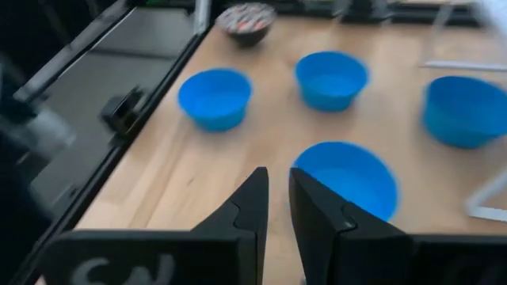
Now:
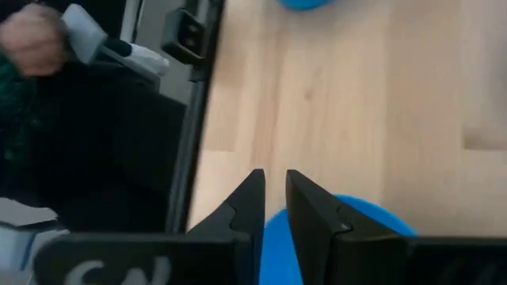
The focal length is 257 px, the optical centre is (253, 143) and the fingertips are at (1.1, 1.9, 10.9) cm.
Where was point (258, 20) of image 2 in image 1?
[175, 124]
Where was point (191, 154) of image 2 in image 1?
[83, 201]
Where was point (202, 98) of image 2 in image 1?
[114, 160]
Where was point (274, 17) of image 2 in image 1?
[186, 127]
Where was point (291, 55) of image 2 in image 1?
[187, 154]
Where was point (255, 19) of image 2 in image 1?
[174, 123]
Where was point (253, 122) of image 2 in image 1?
[146, 189]
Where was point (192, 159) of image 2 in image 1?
[82, 205]
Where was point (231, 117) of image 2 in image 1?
[131, 181]
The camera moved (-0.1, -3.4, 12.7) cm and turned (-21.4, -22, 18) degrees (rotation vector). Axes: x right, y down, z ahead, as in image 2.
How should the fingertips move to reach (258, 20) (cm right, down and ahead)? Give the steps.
Match in image 1: (175, 124)
Lens distortion: small, but the point shifts too little to triangulate reliably
Depth ~ 30.4 cm
Right of the camera ~ 0.6 cm
Down from the camera ~ -14.7 cm
From the fingertips = (right, down, depth) - fingertips = (0.6, -14.7, 30.4) - (1.1, 1.9, 10.9) = (-0.5, -16.6, 19.5) cm
Is that point where the fingertips would close? no
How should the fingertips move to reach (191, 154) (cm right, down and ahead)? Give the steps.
Match in image 1: (83, 201)
Lens distortion: small
With the camera's turn undone = (83, 201) rotated by (21.4, 22, -18) degrees = (211, 130)
Shift in y = 130 - 154 = -24 px
Pixels from centre = 130 - 143 = -13 px
Depth = (focal length * move down - pixels from centre * move ahead) / shift = (257 * (-3.4) - (-13) * 12.7) / (-24) = (-873.8 - (-165.1)) / (-24) = -708.7 / (-24) = 29.5 cm
Right of the camera = (x - centre x) * depth / focal length = (191 - 253) * 29.5 / 257 = -7.1 cm
Down from the camera = (y - centre y) * depth / focal length = (154 - 143) * 29.5 / 257 = 1.3 cm
From the fingertips = (right, down, depth) - fingertips = (-7.1, 1.3, 29.5) - (1.1, 1.9, 10.9) = (-8.2, -0.6, 18.6) cm
Is that point where the fingertips would close? no
